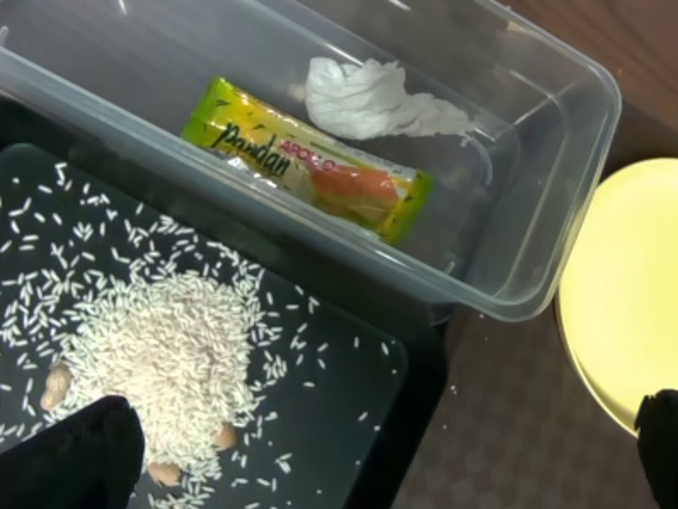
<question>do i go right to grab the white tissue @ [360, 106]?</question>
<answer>no</answer>
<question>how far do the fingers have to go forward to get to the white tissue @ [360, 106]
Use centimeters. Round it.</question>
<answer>23 cm</answer>
